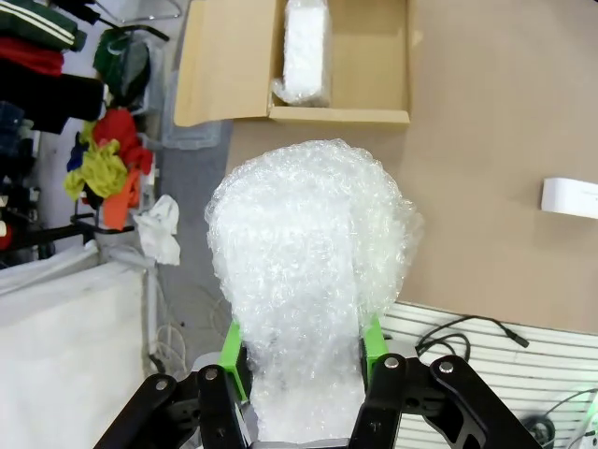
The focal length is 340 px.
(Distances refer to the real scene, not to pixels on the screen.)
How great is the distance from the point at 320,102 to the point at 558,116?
1.226 ft

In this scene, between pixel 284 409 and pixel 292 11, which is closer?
pixel 284 409

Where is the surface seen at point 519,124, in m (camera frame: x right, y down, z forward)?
(0.326, -0.156, 0.419)

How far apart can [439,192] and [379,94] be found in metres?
0.167

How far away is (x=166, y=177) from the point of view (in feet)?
5.035

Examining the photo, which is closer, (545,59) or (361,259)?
(361,259)

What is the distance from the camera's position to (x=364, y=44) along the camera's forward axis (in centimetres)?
45.7

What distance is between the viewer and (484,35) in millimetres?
411

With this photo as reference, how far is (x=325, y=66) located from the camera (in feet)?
1.383

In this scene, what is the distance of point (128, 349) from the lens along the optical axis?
59.98 inches

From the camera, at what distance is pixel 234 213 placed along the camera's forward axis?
11.6 centimetres

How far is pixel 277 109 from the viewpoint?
415 mm

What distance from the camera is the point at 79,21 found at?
1.493 m

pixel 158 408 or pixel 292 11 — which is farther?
pixel 292 11

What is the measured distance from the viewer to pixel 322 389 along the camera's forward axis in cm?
13.2

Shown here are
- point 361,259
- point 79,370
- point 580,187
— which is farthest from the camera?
point 79,370

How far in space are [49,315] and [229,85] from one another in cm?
116.9

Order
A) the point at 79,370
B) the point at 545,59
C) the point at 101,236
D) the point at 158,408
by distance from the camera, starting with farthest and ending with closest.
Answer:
the point at 101,236 → the point at 79,370 → the point at 545,59 → the point at 158,408

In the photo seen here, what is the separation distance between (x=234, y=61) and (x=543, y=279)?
0.572m

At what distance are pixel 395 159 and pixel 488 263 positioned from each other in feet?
0.691

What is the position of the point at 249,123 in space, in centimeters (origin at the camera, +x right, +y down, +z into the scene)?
(-8.2, -16.6, 51.4)

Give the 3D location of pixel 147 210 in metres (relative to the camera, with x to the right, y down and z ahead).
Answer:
(-0.740, -0.093, 1.508)

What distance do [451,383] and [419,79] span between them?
466 millimetres
